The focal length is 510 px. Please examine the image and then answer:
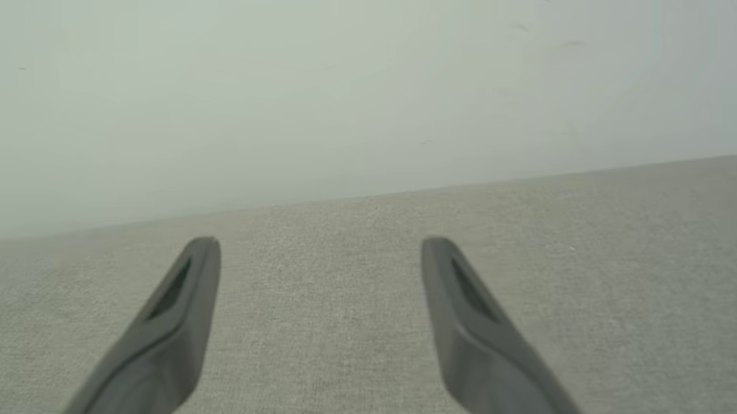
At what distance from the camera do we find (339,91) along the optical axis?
23.76 inches

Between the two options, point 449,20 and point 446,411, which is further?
point 449,20

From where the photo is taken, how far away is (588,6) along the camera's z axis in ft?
1.80

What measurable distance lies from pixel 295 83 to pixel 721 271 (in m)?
0.45

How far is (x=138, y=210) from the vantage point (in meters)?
0.71

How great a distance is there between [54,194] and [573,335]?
2.338ft

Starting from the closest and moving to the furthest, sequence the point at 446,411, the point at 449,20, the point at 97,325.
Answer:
the point at 446,411, the point at 97,325, the point at 449,20

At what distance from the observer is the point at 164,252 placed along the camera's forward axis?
44.8 centimetres

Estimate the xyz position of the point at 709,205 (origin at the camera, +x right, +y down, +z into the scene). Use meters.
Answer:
(0.248, -0.001, 0.394)

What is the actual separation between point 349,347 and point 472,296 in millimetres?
229

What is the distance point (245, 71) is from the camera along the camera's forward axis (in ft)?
1.96

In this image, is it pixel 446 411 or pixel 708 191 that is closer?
pixel 446 411

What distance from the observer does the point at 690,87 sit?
1.911ft

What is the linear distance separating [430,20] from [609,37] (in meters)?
0.19

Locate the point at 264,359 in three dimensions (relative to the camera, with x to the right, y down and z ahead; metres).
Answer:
(-0.065, 0.095, 0.311)

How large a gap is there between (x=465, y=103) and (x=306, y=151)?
19.9 centimetres

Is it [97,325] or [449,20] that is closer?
[97,325]

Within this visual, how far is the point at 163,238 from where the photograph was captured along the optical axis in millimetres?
480

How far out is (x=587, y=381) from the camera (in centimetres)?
27.0

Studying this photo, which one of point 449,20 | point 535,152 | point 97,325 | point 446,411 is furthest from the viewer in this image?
point 535,152

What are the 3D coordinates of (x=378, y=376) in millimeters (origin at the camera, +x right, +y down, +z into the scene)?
(5, 96, 288)

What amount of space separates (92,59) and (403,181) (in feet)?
1.37

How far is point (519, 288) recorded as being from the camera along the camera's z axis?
0.34m
